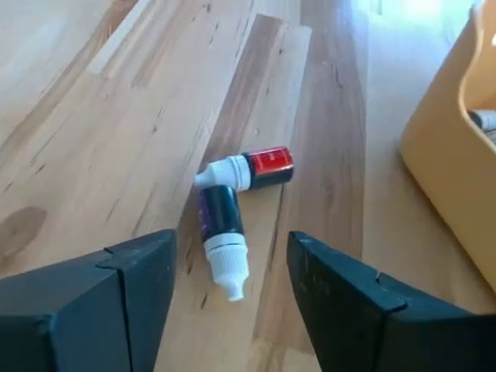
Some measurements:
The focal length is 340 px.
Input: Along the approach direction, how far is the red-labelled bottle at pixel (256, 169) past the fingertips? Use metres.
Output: 0.06
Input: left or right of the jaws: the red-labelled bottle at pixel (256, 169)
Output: right
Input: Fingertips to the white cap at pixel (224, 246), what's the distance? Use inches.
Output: 1
